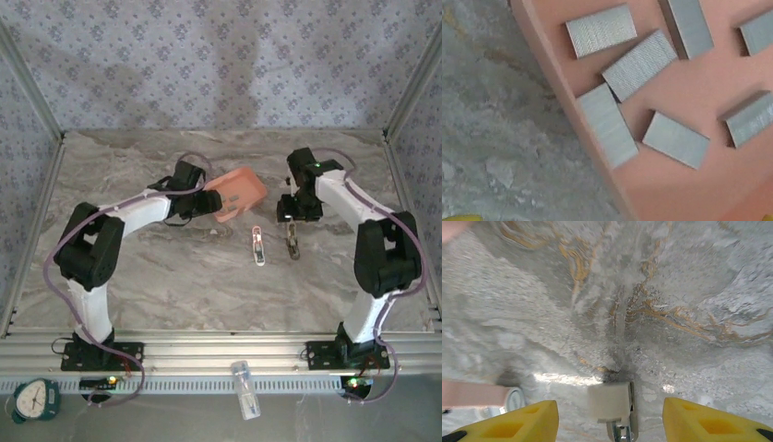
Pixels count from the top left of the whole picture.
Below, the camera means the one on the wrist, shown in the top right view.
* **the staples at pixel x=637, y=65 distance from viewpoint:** 137 mm
